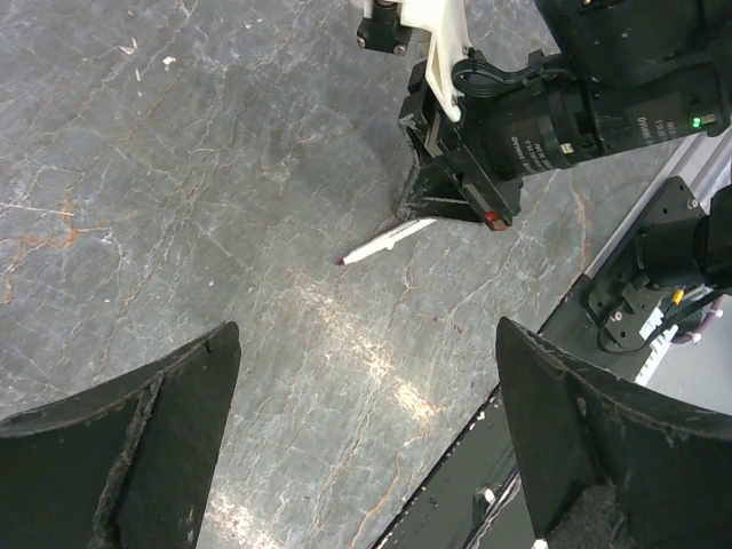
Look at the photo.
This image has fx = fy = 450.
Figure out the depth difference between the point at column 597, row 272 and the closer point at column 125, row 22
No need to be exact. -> The point at column 597, row 272 sits 14 centimetres further back.
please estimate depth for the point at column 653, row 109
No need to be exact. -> It's 20 centimetres away.
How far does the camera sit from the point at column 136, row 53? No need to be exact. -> 30 centimetres, roughly.
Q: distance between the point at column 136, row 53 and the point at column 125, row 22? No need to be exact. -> Looks like 2 centimetres.
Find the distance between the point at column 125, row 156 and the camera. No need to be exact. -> I'd estimate 29 centimetres.
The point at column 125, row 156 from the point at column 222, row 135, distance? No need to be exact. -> It's about 6 centimetres.
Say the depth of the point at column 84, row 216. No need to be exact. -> Close to 28 centimetres.
